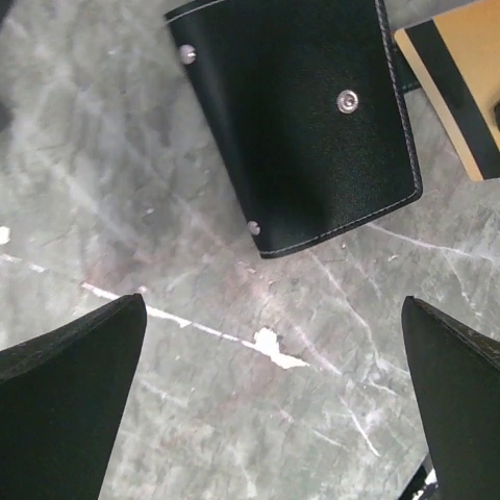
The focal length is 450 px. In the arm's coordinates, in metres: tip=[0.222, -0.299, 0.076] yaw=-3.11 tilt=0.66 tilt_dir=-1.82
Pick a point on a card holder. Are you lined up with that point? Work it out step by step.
Card holder: at (286, 59)
Spot straight below the gripper: (249, 255)
Error right in the image ≈ 0.014 m
Error up in the image ≈ 0.083 m
Image right, in the arm's axes = (cos(yaw), sin(yaw)) = (cos(-3.11), sin(-3.11)) = (-1.000, -0.032)
Image up, in the arm's axes = (-sin(yaw), cos(yaw)) = (0.032, -1.000)
Move = error right × image right + error up × image up = 0.014 × (-1.000, -0.032) + 0.083 × (0.032, -1.000) = (-0.011, -0.083) m
Goal = tip + move = (0.222, -0.299) + (-0.011, -0.083) = (0.211, -0.382) m
Distance to move = √((-0.011)² + (-0.083)²) = 0.084 m
Lined up (within 0.02 m)? 0.084 ≥ 0.02, so no
